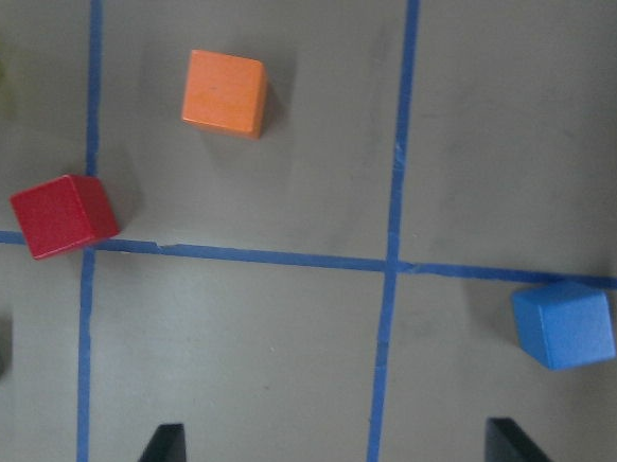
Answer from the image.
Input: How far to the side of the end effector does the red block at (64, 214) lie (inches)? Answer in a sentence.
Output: Lining my fingers up with the red block at (64, 214) takes a sideways move of 6.9 inches to the left.
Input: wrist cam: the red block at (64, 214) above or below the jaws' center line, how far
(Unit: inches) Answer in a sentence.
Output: In the wrist view, the vertical jog that puts the tool tip in line with the red block at (64, 214) is 2.5 inches up.
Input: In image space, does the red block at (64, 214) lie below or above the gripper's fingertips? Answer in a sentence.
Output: In the photo, the red block at (64, 214) is above the gripper's fingertips.
